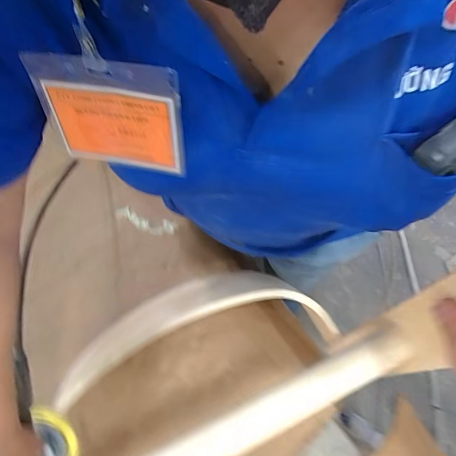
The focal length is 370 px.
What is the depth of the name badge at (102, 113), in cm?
25.8
